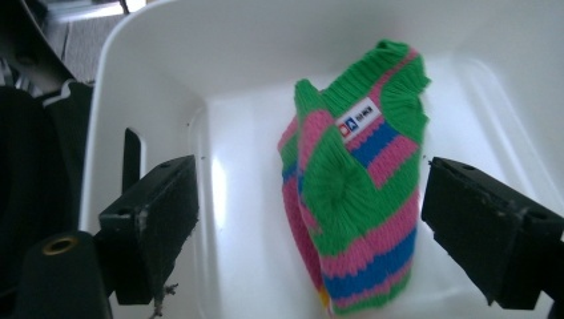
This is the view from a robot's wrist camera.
the label @ (358, 120) z-depth (cm): 20
distance from the label @ (358, 120) to the spot at pixel (488, 79) (cm): 12
d(the spot at pixel (516, 69), the spot at pixel (442, 68)) (cm): 5
the spot at pixel (442, 68) camera distance (cm): 24
the spot at pixel (202, 170) depth value (cm): 22
Euclidean the spot at pixel (202, 170)–the spot at pixel (234, 290) (cm): 9
real distance the spot at pixel (258, 253) to the spot at pixel (314, 59) (cm): 15
camera depth of the spot at pixel (516, 69) (cm): 21
